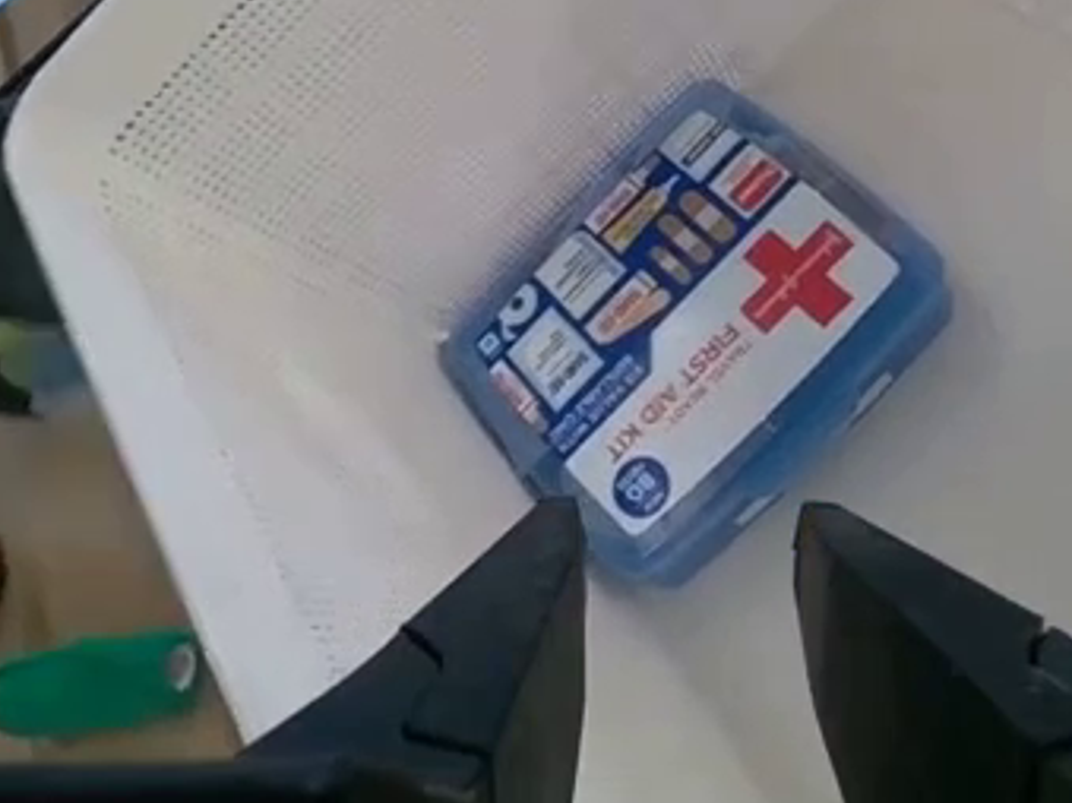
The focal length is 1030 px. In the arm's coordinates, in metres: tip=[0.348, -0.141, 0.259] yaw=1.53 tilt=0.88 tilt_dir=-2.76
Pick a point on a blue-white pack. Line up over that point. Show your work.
Blue-white pack: pixel (684, 346)
Going straight down, the gripper lands at: (1008, 728)
Error right in the image ≈ -0.081 m
Error up in the image ≈ 0.126 m
Image right, in the arm's axes = (cos(yaw), sin(yaw)) = (cos(1.53), sin(1.53)) = (0.041, 0.999)
Image up, in the arm's axes = (-sin(yaw), cos(yaw)) = (-0.999, 0.041)
Move = error right × image right + error up × image up = -0.081 × (0.041, 0.999) + 0.126 × (-0.999, 0.041) = (-0.129, -0.076) m
Goal = tip + move = (0.348, -0.141) + (-0.129, -0.076) = (0.219, -0.217) m
Distance to move = √((-0.129)² + (-0.076)²) = 0.150 m
Already lined up (within 0.02 m)? 0.150 ≥ 0.02, so no
